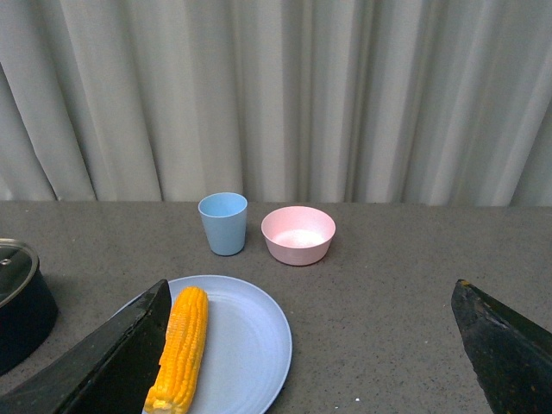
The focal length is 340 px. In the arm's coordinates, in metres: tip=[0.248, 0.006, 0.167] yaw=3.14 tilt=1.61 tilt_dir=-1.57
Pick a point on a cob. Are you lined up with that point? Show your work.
Cob: at (171, 392)
Where the gripper would land if lowered straight down: below the picture
Offset right in the picture ≈ -0.111 m
Offset up in the picture ≈ 0.121 m
Picture right, in the arm's axes = (cos(yaw), sin(yaw)) = (cos(3.14), sin(3.14)) = (-1.000, 0.002)
Picture up, in the arm's axes = (-sin(yaw), cos(yaw)) = (-0.002, -1.000)
Move = offset right × picture right + offset up × picture up = -0.111 × (-1.000, 0.002) + 0.121 × (-0.002, -1.000) = (0.111, -0.121) m
Goal = tip + move = (0.248, 0.006) + (0.111, -0.121) = (0.359, -0.115) m
Distance to move = √(0.111² + (-0.121)²) = 0.164 m
Lined up (within 0.02 m)? 0.164 ≥ 0.02, so no
